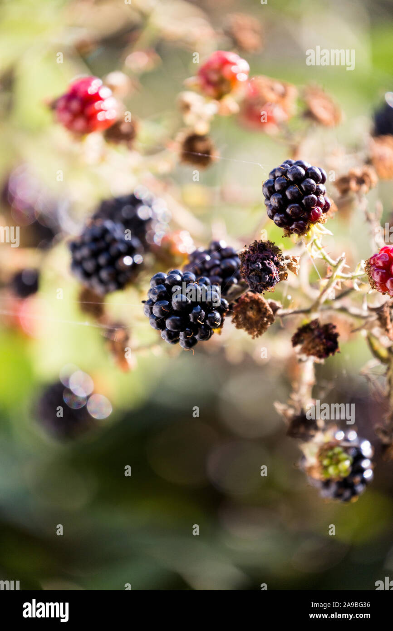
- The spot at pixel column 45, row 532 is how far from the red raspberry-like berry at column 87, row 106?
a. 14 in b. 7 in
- b. 7 in
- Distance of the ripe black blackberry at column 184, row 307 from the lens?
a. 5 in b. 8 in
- a. 5 in
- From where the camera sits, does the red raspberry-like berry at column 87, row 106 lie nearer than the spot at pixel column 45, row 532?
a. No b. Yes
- b. Yes
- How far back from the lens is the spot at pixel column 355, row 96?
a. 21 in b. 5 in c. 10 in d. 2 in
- c. 10 in
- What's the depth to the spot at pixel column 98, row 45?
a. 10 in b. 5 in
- a. 10 in
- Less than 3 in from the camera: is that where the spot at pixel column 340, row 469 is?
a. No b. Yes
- a. No
